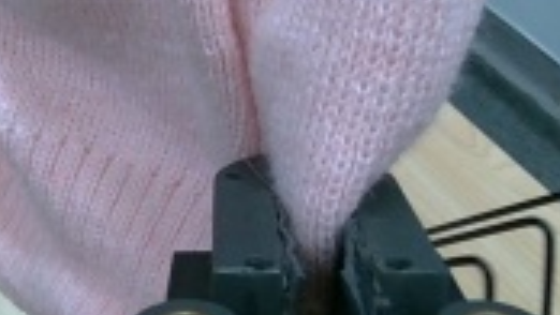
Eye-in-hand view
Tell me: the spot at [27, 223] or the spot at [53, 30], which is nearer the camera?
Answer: spot at [53, 30]
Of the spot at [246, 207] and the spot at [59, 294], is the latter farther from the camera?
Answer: yes
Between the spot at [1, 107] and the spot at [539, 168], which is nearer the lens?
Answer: spot at [1, 107]
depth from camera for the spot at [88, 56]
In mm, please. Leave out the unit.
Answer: 134
